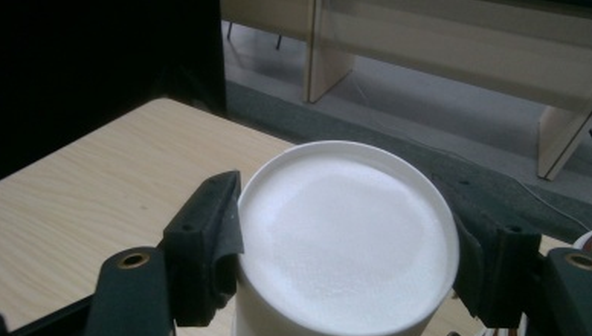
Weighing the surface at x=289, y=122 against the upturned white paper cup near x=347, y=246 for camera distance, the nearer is the upturned white paper cup near x=347, y=246.
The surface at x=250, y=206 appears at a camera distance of 9 cm.
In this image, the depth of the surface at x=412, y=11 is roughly 138 cm.
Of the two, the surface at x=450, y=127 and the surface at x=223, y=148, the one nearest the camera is the surface at x=223, y=148.
